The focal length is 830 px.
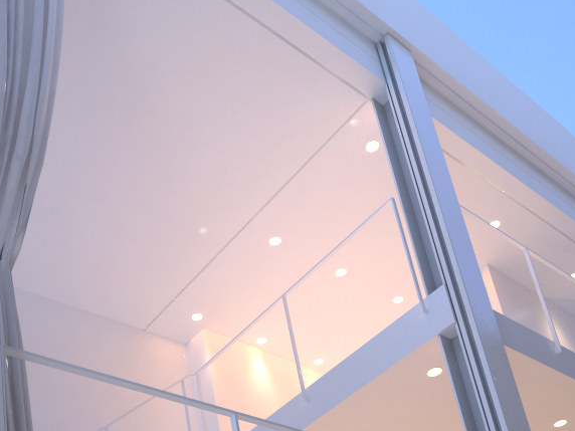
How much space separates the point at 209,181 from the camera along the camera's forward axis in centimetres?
398

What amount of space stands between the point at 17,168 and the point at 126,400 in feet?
7.86

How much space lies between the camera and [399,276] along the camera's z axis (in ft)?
15.4

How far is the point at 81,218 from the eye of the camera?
3999 millimetres

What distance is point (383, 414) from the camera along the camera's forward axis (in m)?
3.40

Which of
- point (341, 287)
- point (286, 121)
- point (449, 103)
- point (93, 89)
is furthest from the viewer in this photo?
point (341, 287)

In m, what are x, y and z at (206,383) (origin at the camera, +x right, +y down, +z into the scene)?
(-0.44, 0.86, 4.52)

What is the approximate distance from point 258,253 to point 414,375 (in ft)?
4.54

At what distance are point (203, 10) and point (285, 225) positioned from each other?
1.15 meters

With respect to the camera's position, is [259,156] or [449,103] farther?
[449,103]

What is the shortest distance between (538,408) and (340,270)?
138cm

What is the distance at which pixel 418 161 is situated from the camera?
3.49m

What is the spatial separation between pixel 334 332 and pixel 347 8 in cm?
182

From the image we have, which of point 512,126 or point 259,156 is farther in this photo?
point 512,126

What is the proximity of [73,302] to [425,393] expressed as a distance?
1984 mm

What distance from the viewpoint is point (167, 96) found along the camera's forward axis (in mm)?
3638

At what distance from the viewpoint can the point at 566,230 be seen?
15.3 ft

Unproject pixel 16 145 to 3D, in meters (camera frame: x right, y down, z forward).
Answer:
(-0.62, -0.15, 2.10)

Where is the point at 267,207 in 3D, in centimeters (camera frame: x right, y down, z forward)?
(-9, -3, 416)

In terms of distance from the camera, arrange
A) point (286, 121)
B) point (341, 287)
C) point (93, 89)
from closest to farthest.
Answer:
point (93, 89)
point (286, 121)
point (341, 287)

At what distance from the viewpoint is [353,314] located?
4878 mm

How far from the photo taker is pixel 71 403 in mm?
3976

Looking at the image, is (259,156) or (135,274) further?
(135,274)
